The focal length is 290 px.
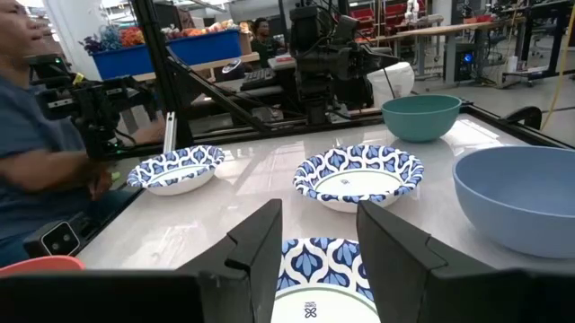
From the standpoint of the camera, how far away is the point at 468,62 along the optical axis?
161.14 inches

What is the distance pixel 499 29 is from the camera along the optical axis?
12.568ft

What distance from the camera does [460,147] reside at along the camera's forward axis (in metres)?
0.577

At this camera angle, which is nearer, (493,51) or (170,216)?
(170,216)

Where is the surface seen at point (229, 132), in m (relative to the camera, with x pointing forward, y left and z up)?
(0.886, 0.187, 0.091)

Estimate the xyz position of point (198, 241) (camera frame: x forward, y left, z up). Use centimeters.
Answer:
(41.2, 13.2, -11.4)

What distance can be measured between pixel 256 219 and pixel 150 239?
417 millimetres

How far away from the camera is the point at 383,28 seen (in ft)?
15.430

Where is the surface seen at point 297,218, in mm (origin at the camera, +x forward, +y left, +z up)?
(431, -11, -84)

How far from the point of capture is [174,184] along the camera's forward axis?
51.3 cm

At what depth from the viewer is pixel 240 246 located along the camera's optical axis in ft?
0.223

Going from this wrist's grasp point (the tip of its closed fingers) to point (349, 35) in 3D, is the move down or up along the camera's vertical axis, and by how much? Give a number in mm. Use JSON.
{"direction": "up", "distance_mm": 287}

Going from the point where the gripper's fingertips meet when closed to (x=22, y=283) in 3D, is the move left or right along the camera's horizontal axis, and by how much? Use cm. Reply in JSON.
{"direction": "left", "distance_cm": 4.2}

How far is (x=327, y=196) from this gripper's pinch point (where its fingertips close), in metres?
0.265

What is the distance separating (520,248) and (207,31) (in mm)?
2647

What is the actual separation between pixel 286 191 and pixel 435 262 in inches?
18.10

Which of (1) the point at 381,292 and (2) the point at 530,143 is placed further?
(2) the point at 530,143

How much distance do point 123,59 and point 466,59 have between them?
4302mm

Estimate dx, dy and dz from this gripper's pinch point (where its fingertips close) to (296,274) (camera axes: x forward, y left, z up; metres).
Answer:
(0.185, 0.004, -0.096)

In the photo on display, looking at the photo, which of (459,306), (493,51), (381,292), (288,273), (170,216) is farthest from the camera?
(493,51)

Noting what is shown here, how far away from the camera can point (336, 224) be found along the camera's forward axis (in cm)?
40.1

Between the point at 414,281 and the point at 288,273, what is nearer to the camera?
the point at 414,281

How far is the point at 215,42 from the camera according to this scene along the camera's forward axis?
2.440 metres

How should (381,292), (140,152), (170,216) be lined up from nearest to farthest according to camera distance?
(381,292)
(170,216)
(140,152)

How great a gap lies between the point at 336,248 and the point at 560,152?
29.7 centimetres

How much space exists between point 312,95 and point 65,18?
3036 millimetres

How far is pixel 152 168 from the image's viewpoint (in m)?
0.622
